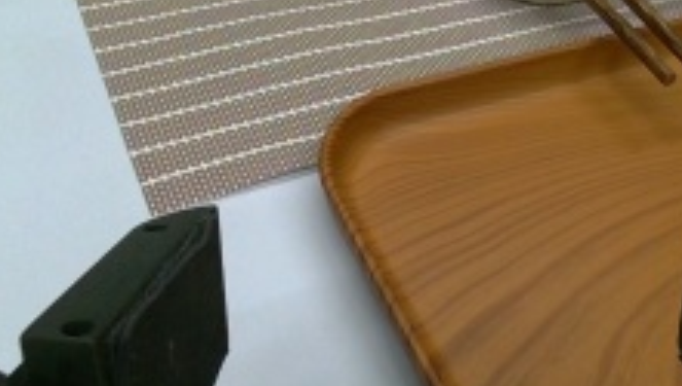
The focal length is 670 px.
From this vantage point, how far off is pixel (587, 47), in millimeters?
221

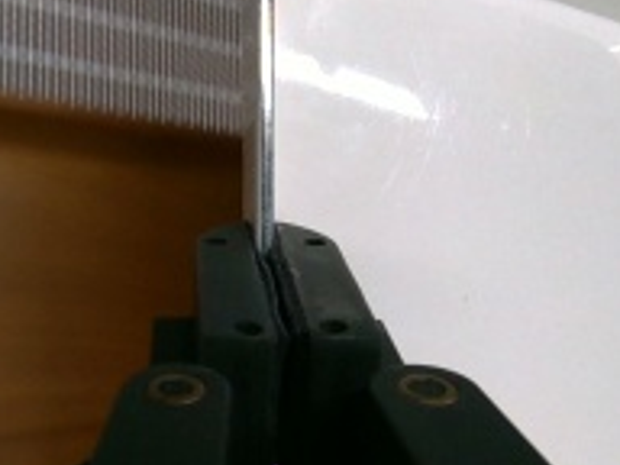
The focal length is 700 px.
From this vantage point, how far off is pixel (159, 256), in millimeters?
154

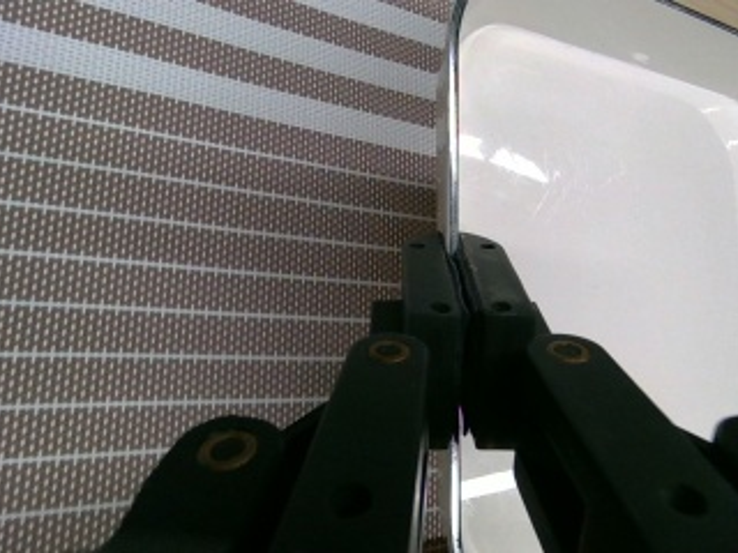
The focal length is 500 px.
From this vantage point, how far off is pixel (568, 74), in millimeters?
147

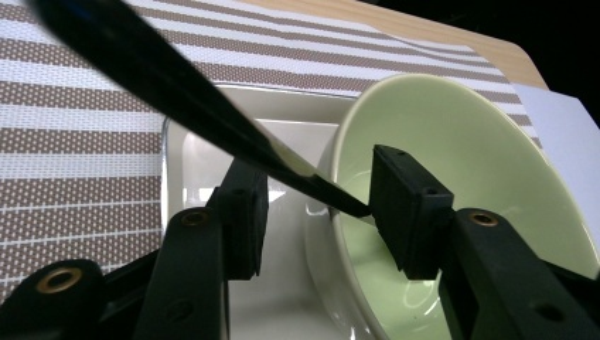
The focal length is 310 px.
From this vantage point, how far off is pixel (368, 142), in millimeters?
147

